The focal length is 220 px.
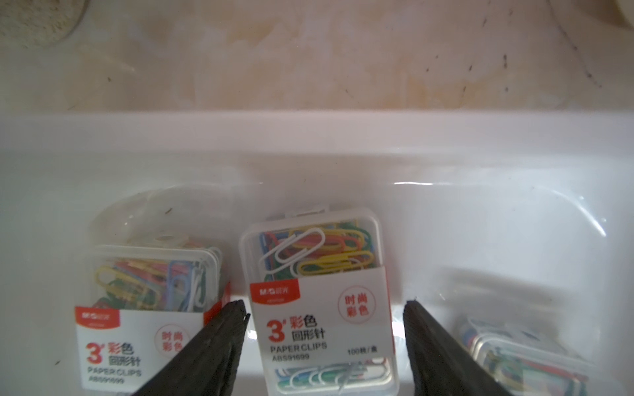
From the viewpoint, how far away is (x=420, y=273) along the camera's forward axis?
3.90 inches

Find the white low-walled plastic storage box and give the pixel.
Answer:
(342, 130)

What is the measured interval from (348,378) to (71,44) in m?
0.170

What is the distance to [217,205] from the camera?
0.096 metres

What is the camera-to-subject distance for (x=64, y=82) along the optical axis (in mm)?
96

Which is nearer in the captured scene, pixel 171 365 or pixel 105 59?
pixel 171 365

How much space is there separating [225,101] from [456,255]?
0.386 feet

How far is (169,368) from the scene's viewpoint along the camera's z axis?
0.203ft

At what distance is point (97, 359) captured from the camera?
0.266ft

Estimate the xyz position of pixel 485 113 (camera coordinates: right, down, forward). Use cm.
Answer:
(6.8, -3.0, 9.1)

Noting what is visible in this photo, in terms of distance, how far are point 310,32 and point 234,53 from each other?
32 millimetres

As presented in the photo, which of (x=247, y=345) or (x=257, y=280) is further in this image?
(x=247, y=345)

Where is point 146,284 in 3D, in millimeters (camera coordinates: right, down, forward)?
(-64, 32, 81)

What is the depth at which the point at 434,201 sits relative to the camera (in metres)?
0.093

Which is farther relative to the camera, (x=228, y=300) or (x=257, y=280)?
(x=228, y=300)

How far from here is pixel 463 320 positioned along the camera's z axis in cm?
10.2

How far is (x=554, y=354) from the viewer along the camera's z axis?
0.085 m
